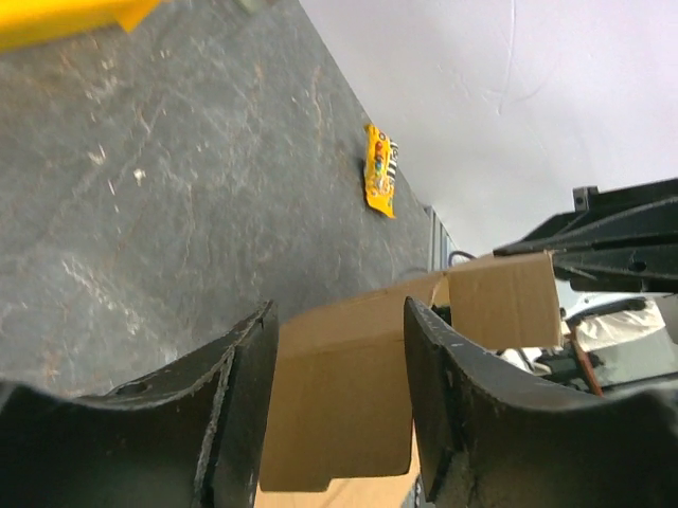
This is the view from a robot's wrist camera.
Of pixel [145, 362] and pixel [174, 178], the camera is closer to pixel [145, 362].
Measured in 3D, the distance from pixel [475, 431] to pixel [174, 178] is 25.4 centimeters.
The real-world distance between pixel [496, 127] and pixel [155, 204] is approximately 62.8 centimeters.
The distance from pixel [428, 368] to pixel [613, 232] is 21.4 centimeters.
